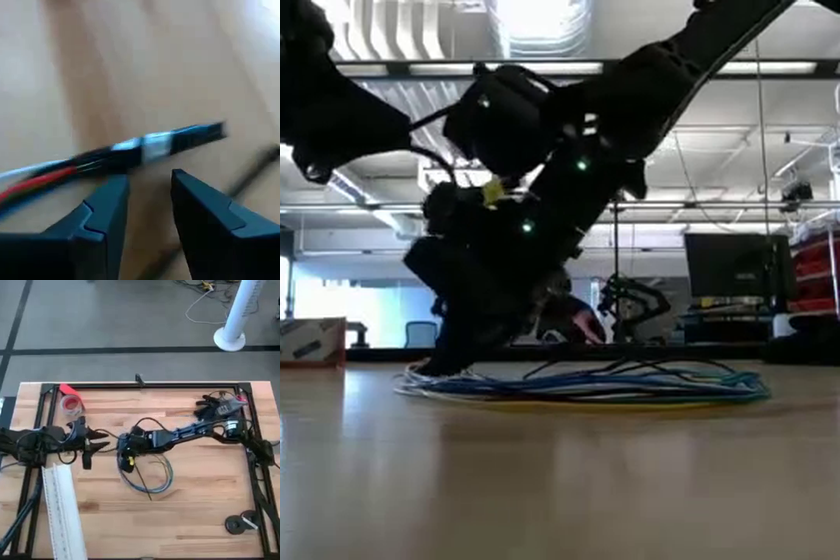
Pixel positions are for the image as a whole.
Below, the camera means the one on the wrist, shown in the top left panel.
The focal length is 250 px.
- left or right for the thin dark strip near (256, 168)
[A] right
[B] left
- A
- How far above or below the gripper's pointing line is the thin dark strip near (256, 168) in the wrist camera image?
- 0.9 cm up.
